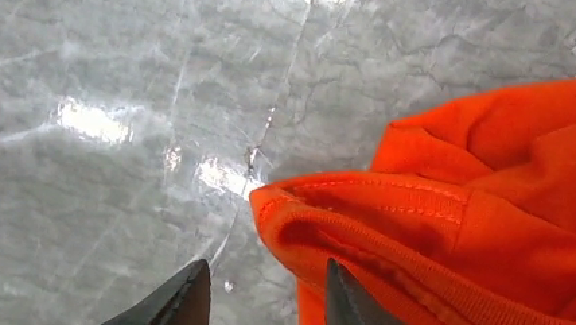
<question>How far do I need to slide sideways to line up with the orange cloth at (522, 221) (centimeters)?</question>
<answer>7.5 cm right</answer>
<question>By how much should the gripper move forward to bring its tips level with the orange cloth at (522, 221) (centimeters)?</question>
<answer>1.6 cm</answer>
